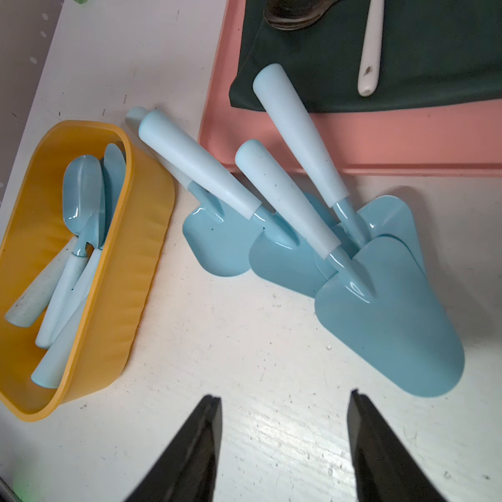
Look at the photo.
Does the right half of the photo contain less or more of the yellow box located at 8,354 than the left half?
Less
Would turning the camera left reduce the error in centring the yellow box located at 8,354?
Yes
